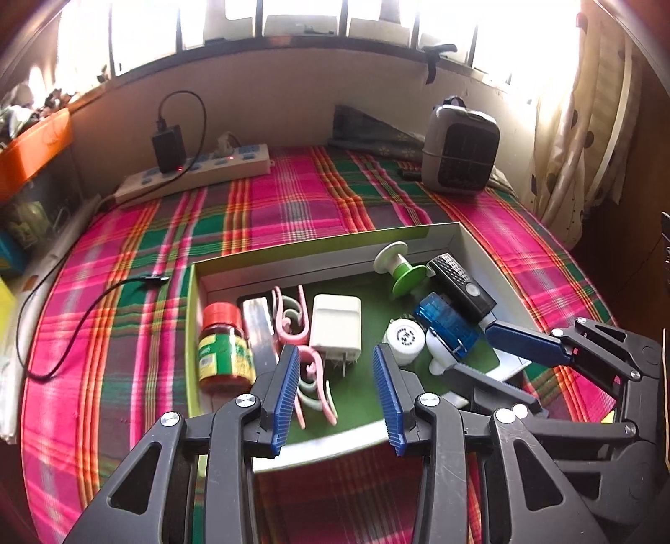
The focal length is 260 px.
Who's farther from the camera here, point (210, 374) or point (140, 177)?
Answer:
point (140, 177)
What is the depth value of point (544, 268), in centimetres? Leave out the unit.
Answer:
25.6
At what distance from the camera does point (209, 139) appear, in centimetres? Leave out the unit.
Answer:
36.5
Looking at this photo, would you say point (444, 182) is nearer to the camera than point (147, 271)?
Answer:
no
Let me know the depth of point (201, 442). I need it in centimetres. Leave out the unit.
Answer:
6.1
